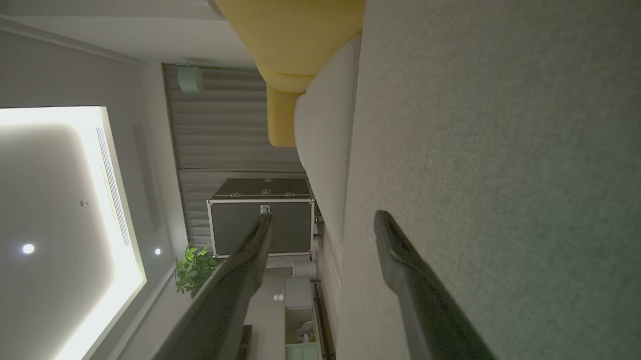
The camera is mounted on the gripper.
Checking: how far is pixel x=352, y=102 from my camera right now?
Options: 0.56m | 0.31m | 0.18m
=> 0.56m
Pixel x=504, y=320 — depth?
Options: 0.11m | 0.23m
=> 0.11m
Tell me how far into the scene pixel x=451, y=221 sits, measured from the camera.
Options: 0.23m | 0.36m | 0.15m
=> 0.15m
does pixel x=579, y=51 sit closer to the lens than pixel x=256, y=341 does
Options: No | Yes
=> Yes
Measure how far pixel x=352, y=102 and pixel x=404, y=211 are from each other.
Options: 0.64m | 0.42m | 0.18m | 0.28m
=> 0.42m
Tell me the distance from the camera to pixel x=404, y=211.
Options: 0.43m | 0.20m
=> 0.20m
Is pixel x=169, y=278 more than 2.2m from where the picture was taken?
Options: No | Yes
=> Yes
how far between pixel x=169, y=278 and pixel x=256, y=341
Options: 5.17m | 3.02m | 1.76m | 8.85m
=> 1.76m
